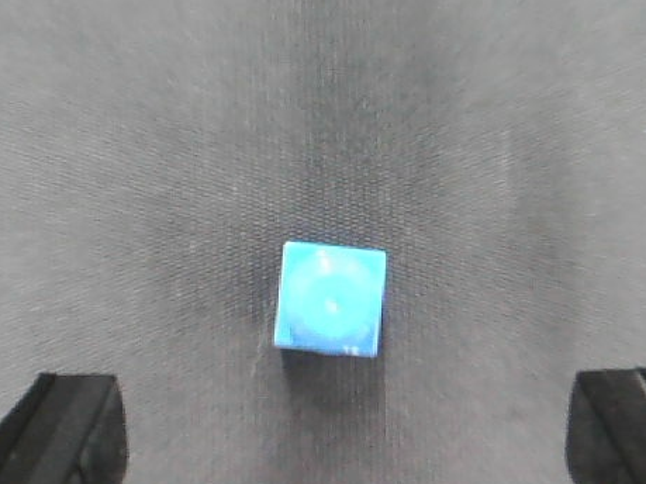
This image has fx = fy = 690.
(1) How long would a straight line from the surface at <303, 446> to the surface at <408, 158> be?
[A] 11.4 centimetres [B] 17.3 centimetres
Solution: A
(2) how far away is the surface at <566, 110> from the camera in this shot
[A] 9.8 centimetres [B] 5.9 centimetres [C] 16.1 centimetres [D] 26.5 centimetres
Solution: D
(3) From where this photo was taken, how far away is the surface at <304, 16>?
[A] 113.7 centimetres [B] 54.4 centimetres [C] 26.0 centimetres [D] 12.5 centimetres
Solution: C
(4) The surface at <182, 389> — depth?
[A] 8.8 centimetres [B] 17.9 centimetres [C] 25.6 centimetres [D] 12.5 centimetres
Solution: C
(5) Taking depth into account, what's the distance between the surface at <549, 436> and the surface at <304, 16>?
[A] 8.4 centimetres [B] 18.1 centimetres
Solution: B
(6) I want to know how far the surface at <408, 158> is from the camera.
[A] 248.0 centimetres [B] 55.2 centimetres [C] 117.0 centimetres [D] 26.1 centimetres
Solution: D
